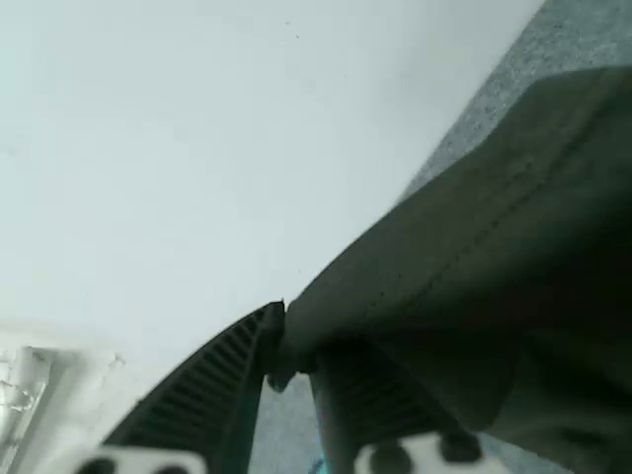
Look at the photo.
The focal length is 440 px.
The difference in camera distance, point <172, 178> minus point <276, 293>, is -9 cm.
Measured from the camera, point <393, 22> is 49 cm away.
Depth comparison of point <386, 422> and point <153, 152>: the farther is point <153, 152>.
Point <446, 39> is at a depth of 48 cm.
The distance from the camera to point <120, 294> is 48 cm.
